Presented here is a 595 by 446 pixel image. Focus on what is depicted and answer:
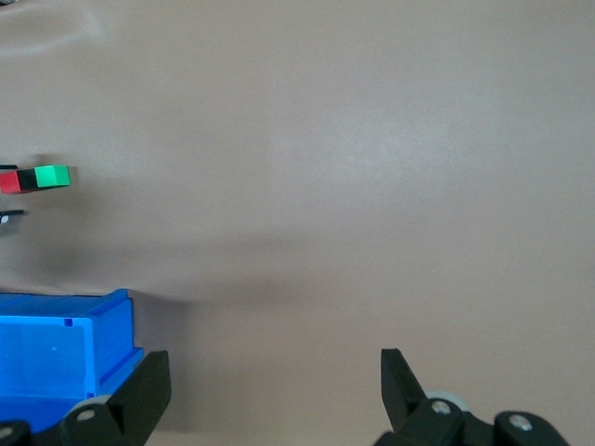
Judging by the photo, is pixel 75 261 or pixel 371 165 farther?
pixel 75 261

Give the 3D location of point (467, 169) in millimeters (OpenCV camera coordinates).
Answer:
(287, -94, 615)

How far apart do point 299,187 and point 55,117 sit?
470 millimetres

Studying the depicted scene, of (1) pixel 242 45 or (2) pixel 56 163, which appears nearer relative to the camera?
(1) pixel 242 45

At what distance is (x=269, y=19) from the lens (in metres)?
0.61

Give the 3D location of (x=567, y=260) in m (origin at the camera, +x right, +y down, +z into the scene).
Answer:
(0.464, 0.063, 0.618)

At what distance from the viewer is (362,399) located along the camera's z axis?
0.67 m

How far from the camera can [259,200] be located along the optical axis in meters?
0.65

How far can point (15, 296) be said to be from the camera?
673 millimetres

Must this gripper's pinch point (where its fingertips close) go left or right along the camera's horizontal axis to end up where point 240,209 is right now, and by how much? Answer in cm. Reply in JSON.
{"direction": "left", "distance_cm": 9.6}

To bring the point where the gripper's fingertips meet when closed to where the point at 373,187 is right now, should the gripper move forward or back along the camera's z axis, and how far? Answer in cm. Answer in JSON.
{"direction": "forward", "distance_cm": 46.6}

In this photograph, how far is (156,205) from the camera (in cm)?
66.0

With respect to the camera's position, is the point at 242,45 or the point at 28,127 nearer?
the point at 242,45

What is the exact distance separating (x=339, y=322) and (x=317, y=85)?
1.392 ft

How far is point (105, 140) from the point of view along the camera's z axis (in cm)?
65.4

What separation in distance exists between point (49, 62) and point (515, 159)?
843 mm

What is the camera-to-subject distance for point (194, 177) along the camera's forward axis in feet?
2.13

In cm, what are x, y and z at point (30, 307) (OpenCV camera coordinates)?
(-44.9, 13.8, 59.3)

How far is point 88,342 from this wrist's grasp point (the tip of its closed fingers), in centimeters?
48.2

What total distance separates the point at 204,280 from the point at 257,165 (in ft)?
0.76

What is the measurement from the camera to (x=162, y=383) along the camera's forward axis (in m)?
0.14

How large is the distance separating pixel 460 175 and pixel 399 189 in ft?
0.35

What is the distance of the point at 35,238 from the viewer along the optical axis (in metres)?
0.68

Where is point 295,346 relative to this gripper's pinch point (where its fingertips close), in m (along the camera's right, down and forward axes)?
(0.002, 0.166, 0.504)
